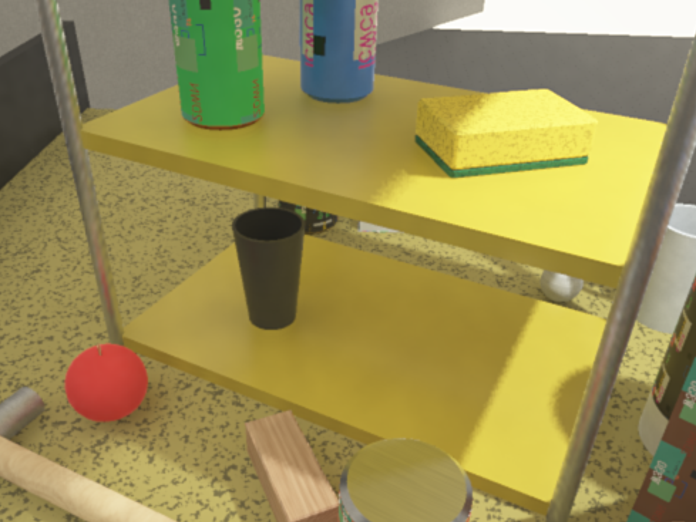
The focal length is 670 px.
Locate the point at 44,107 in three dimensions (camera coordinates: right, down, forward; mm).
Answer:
(-459, -233, 1016)

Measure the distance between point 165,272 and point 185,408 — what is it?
8.67 inches

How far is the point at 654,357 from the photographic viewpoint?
638 mm

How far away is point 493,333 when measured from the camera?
63.8 centimetres

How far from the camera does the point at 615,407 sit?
1.899 feet

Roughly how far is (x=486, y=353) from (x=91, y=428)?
0.348 meters

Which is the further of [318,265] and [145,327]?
[318,265]

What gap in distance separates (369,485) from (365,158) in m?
0.229

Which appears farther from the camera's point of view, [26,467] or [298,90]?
[298,90]

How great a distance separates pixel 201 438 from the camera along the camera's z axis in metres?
0.533

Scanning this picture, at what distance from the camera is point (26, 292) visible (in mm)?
699

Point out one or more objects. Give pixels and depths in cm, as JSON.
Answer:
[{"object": "ball", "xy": [560, 286], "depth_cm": 68.7}, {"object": "block", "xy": [292, 480], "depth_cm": 45.9}]

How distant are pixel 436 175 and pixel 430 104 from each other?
0.190 feet

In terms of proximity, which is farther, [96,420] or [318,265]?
[318,265]

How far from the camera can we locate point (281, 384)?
56.9cm

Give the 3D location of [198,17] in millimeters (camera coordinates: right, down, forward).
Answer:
(-104, -170, 473)

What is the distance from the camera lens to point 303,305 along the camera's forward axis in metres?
0.669

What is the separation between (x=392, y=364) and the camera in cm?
59.5
